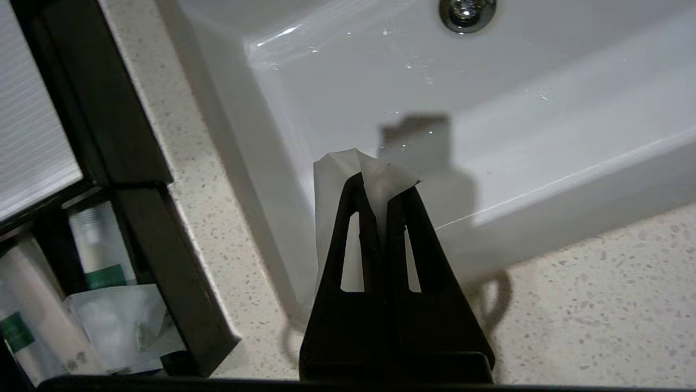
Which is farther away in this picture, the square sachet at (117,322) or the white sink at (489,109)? The white sink is more distant.
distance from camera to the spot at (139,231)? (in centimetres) Roughly 23.5 cm from the viewpoint.
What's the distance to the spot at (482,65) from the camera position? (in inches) 14.4 in, roughly.
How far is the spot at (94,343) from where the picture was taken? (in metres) 0.261 m.
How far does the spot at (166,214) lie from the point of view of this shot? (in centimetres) It's roughly 26.5 cm from the lens.
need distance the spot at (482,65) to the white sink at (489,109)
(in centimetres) About 4.6 cm apart.
